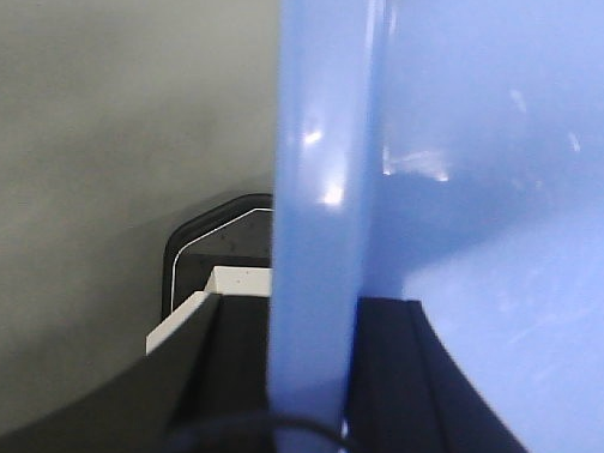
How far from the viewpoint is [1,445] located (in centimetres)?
6.5

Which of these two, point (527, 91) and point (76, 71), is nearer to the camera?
point (527, 91)

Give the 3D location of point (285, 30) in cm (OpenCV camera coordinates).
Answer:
(-0.2, -2.6, 7.8)

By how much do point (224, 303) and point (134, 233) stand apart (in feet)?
3.03

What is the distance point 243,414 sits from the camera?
0.08m

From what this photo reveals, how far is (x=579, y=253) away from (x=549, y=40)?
1.85 inches

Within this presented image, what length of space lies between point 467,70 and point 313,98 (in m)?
0.05

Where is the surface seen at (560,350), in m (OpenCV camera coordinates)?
(0.061, 0.029, 0.141)

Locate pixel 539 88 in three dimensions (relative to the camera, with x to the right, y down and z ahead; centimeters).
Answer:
(4.8, -2.8, 11.8)

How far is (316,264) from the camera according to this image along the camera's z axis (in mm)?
85

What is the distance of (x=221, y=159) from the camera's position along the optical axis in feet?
3.03

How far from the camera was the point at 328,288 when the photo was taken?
8.6 cm

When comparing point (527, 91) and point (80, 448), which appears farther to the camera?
point (527, 91)

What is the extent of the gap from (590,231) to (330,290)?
74 mm

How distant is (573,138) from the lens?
12.3 centimetres

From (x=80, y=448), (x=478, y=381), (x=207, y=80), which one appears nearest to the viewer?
(x=80, y=448)

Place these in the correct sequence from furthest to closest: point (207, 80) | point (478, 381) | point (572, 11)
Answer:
point (207, 80) > point (478, 381) > point (572, 11)

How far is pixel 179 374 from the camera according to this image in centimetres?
8.4

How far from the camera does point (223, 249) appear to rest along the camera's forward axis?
37.60 inches

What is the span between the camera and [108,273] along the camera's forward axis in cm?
101.0

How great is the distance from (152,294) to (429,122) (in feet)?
2.97

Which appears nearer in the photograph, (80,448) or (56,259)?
(80,448)

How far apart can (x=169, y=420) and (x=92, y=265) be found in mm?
982
